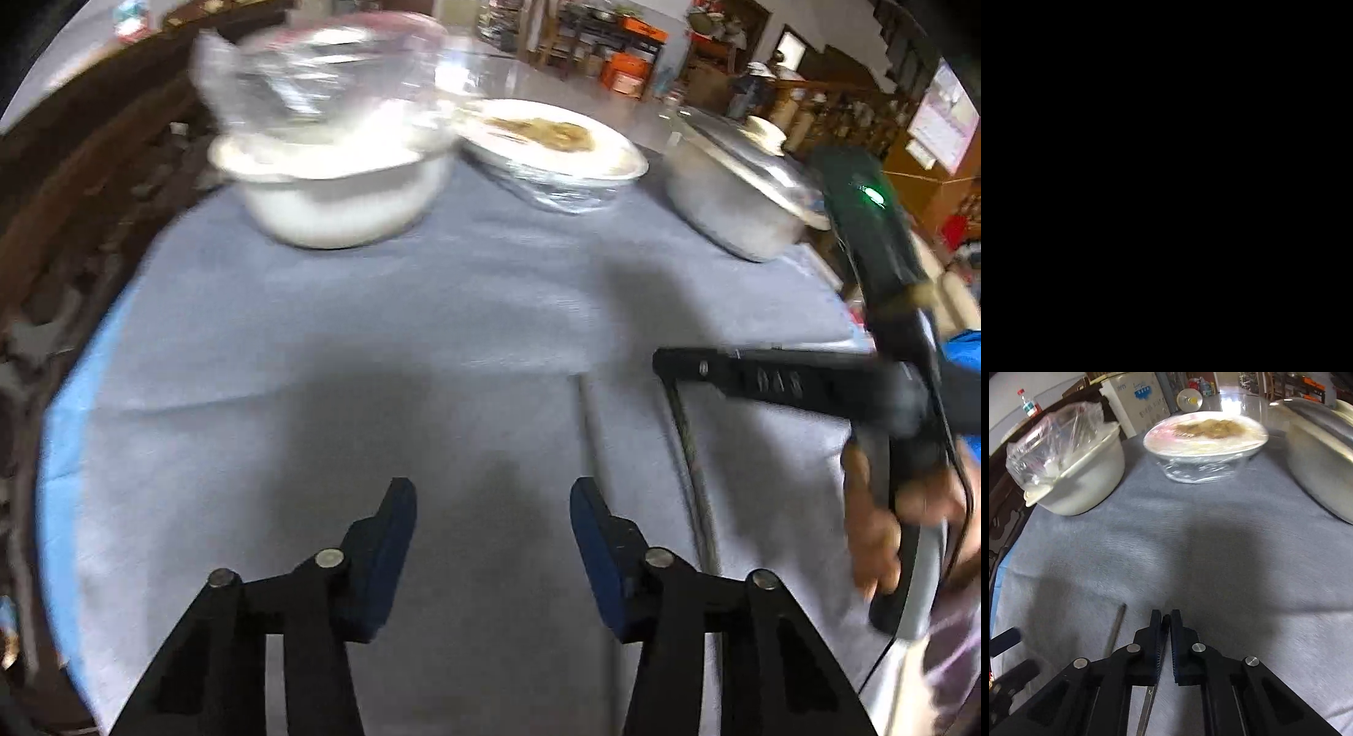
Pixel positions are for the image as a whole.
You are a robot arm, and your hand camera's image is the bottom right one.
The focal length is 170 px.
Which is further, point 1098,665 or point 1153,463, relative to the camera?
point 1153,463

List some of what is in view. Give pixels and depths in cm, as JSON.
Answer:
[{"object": "grey tabletop", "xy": [1216, 568], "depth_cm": 14.1}, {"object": "slim metal utensil", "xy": [1149, 705], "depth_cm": 9.8}]

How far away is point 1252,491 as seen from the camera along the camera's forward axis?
0.555 feet

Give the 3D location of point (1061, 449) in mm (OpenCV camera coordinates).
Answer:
(-122, -124, 139)

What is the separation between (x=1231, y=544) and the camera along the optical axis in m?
0.148

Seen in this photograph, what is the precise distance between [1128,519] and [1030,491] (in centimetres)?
15.0

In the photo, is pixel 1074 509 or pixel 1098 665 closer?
pixel 1098 665

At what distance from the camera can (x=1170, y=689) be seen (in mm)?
102

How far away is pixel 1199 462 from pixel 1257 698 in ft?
0.724

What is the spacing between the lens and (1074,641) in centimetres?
14.0

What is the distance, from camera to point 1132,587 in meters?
0.152

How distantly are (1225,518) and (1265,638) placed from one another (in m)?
0.115

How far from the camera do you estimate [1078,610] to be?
0.155 metres

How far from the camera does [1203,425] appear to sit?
237mm

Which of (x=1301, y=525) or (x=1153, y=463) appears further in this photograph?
(x=1153, y=463)

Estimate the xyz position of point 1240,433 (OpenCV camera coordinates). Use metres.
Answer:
(0.106, -0.186, 0.200)

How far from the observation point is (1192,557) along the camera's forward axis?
151 mm

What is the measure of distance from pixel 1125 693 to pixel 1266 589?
0.402 feet
